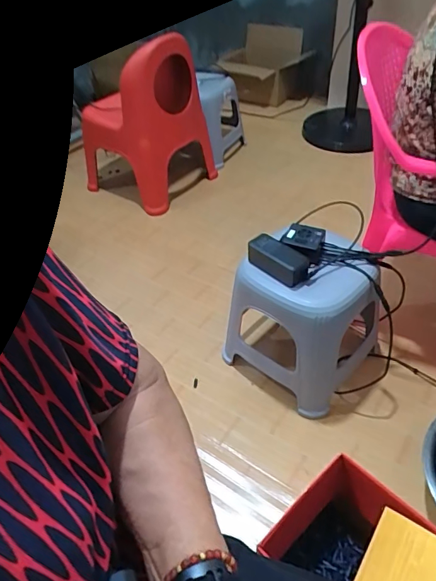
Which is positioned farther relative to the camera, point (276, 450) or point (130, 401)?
point (276, 450)

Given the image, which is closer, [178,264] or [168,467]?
[168,467]

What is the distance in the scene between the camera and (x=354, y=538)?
0.821 metres

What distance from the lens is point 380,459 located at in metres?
0.974

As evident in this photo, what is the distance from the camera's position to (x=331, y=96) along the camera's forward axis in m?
2.448

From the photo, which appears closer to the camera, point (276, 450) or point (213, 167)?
point (276, 450)

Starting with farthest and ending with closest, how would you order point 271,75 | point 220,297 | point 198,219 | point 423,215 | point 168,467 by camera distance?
point 271,75, point 198,219, point 220,297, point 423,215, point 168,467

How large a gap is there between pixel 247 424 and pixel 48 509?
31.61 inches

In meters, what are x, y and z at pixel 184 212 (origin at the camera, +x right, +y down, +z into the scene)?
(-0.137, -0.315, 1.816)

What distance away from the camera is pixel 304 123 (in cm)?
221.4

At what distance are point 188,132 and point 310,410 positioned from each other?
3.495 feet

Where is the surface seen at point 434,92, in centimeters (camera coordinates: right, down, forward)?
(39.1, -35.7, 81.0)

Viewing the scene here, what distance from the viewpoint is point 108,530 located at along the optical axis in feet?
1.036

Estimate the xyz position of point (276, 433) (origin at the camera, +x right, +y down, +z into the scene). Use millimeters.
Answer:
(131, 322, 1006)

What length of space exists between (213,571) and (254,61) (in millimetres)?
2668

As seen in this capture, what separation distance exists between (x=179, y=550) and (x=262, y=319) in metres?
0.965

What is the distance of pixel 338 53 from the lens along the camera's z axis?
2.302 metres

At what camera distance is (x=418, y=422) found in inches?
39.68

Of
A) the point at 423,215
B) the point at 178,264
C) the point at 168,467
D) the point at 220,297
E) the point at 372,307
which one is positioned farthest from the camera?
the point at 178,264

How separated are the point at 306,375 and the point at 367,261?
0.911 feet

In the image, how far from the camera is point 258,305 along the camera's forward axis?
96.4cm

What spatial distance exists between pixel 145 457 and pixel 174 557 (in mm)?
70

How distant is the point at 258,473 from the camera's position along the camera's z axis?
3.118 feet
